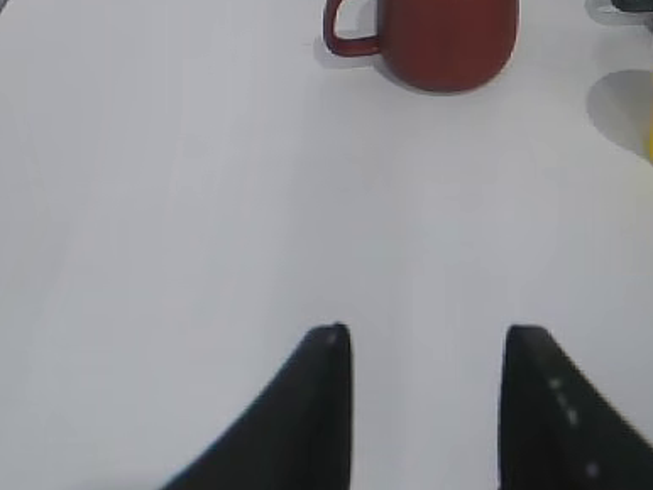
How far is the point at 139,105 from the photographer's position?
1.699ft

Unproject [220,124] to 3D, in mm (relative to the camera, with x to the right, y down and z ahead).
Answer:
(-63, -73, 502)

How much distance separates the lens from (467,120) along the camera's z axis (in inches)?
19.29

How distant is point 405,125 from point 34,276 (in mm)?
217

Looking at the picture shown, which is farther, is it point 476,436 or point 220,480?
point 476,436

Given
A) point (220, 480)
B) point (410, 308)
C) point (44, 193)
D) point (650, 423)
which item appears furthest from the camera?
point (44, 193)

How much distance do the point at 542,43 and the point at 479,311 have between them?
221mm

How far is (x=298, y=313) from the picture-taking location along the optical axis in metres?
0.413

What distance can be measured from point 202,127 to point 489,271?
19.6 cm

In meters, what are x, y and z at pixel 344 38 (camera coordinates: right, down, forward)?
(0.011, -0.139, 0.550)

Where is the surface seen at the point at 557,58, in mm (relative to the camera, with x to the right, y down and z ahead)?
(150, -121, 522)

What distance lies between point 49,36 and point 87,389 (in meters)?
0.277

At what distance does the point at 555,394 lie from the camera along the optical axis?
9.5cm

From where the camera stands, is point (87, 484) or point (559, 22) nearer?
point (87, 484)

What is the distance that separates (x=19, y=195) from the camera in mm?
476

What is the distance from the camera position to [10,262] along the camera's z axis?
0.447m

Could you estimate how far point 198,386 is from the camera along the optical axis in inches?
15.49

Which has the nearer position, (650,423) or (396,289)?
(650,423)

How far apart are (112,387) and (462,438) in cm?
15.9

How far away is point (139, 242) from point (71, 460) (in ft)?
0.385

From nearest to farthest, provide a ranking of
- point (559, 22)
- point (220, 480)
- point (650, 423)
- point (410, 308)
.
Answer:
point (220, 480)
point (650, 423)
point (410, 308)
point (559, 22)

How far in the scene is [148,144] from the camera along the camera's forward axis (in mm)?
496

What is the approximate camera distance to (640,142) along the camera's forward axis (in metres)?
0.469
